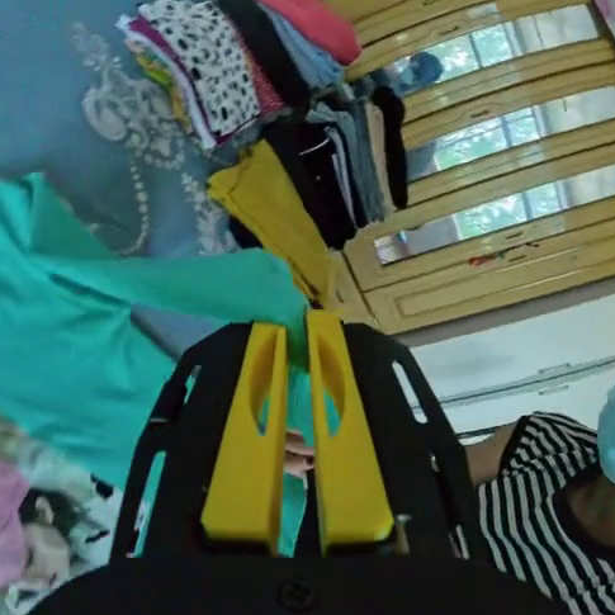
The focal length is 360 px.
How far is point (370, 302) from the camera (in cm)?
258.6
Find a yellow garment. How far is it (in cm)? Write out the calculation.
Position in the image: (261, 194)
Edges: (236, 165), (326, 293)
Size in the image = sqrt((326 - 236)^2 + (293 - 165)^2) = 156 px
True size ≈ 46.2 cm
Distance from the camera = focal length * true size / size in the image = 360 * 46.2 / 156 = 106.6 cm
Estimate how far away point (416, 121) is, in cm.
176.7
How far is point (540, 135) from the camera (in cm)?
161.4
